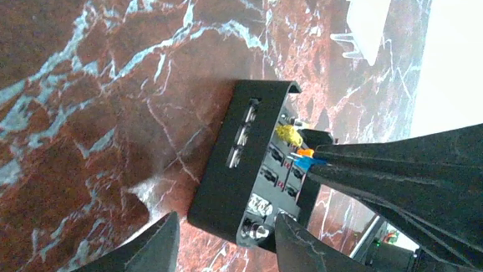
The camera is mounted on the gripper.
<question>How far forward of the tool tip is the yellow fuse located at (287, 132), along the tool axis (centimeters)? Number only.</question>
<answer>4.8</answer>
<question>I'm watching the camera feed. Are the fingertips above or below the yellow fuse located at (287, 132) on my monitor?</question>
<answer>below</answer>
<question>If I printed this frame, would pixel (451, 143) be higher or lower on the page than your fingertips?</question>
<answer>higher</answer>
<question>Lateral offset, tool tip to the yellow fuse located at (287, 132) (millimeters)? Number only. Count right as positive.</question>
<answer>38</answer>
